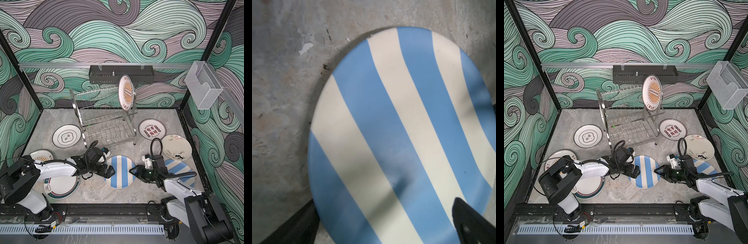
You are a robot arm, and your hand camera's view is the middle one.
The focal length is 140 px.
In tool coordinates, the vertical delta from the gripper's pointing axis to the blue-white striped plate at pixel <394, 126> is 3.4 centimetres up.
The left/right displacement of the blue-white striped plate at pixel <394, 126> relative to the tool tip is 0.8 centimetres right.
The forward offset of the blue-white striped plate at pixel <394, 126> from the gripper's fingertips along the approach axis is 4.3 centimetres.
